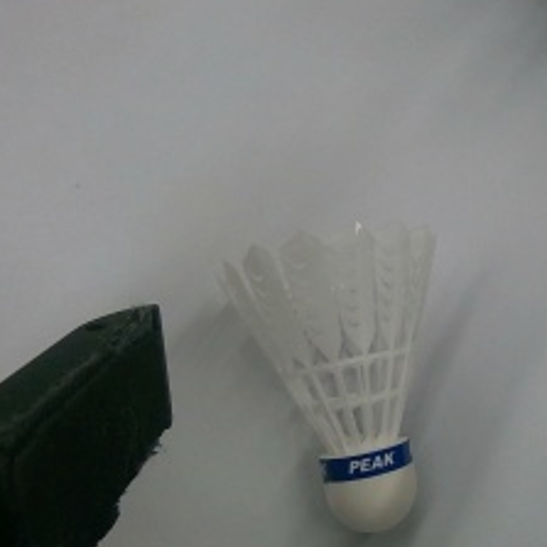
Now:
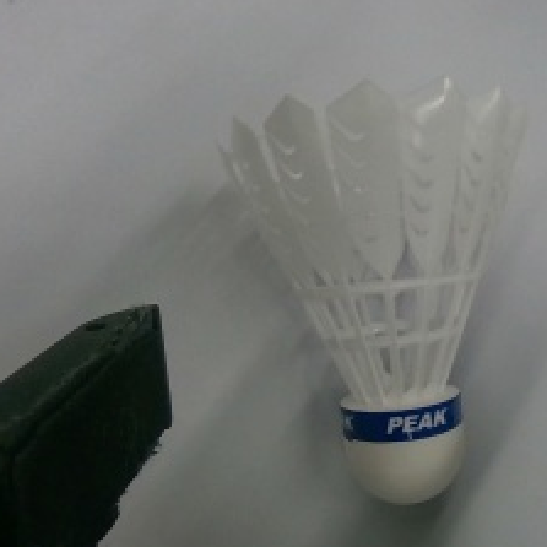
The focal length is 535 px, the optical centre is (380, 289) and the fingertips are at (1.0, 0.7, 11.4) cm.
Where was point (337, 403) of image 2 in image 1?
[317, 458]
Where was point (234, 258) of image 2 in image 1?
[238, 356]
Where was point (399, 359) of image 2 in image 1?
[353, 417]
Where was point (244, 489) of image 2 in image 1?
[249, 533]
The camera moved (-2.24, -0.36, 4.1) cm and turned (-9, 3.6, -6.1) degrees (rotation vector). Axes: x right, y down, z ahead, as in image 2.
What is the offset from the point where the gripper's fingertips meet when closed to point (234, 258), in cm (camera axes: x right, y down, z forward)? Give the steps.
Match in image 1: (238, 356)
Lens distortion: small
With the camera's turn undone = (238, 356) rotated by (9, -3.6, 6.1) degrees = (200, 255)
Shift in x = 200 - 234 = -34 px
Pixels from centre = 200 - 380 = -180 px
Depth = (focal length * move right - pixels from centre * move ahead) / shift = (535 * (-2.24) - (-180) * 4.1) / (-34) = (-1198.4 - (-738)) / (-34) = -460.4 / (-34) = 13.5 cm
Right of the camera = (x - centre x) * depth / focal length = (234 - 380) * 13.5 / 535 = -3.7 cm
Down from the camera = (y - centre y) * depth / focal length = (258 - 289) * 13.5 / 535 = -0.8 cm
Offset = (right, down, depth) - fingertips = (-3.7, -0.8, 13.5) - (1.0, 0.7, 11.4) = (-4.7, -1.5, 2.1) cm
Between the fingers? no
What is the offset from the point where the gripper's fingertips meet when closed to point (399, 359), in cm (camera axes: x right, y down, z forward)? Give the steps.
Match in image 1: (353, 417)
Lens distortion: small
With the camera's turn undone = (353, 417) rotated by (9, -3.6, 6.1) degrees = (311, 326)
Shift in x = 311 - 399 = -88 px
Pixels from centre = 311 - 380 = -69 px
Depth = (focal length * move right - pixels from centre * move ahead) / shift = (535 * (-2.24) - (-69) * 4.1) / (-88) = (-1198.4 - (-282.9)) / (-88) = -915.5 / (-88) = 10.4 cm
Right of the camera = (x - centre x) * depth / focal length = (399 - 380) * 10.4 / 535 = 0.4 cm
Down from the camera = (y - centre y) * depth / focal length = (359 - 289) * 10.4 / 535 = 1.4 cm
Offset = (right, down, depth) - fingertips = (0.4, 1.4, 10.4) - (1.0, 0.7, 11.4) = (-0.6, 0.7, -1.0) cm
Between the fingers? yes
